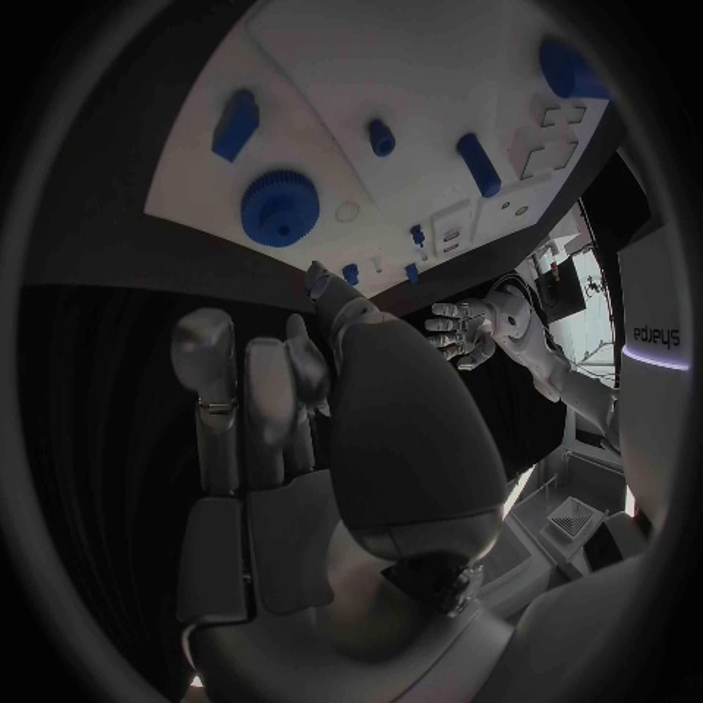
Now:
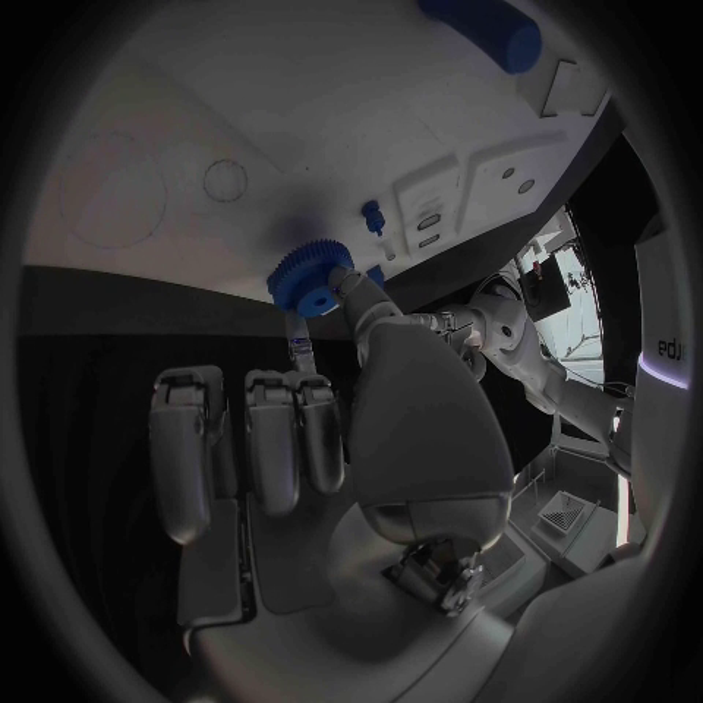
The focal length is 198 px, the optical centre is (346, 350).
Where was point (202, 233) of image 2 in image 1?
[322, 236]
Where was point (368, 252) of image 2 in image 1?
[410, 255]
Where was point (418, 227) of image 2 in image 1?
[444, 239]
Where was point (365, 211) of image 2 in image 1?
[412, 231]
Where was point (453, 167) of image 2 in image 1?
[468, 206]
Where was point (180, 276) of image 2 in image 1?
[295, 259]
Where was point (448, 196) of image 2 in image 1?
[464, 222]
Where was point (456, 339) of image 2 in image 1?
[471, 325]
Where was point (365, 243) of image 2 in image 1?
[409, 250]
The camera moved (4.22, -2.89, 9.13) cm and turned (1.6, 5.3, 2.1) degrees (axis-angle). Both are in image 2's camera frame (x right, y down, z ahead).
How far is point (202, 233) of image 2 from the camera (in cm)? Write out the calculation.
Match in image 1: (322, 236)
Lens distortion: too large to triangulate
Depth by eye ≈ 9.3 cm
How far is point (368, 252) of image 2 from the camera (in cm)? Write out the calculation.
Match in image 1: (410, 255)
Lens distortion: too large to triangulate
Depth by eye ≈ 20.0 cm
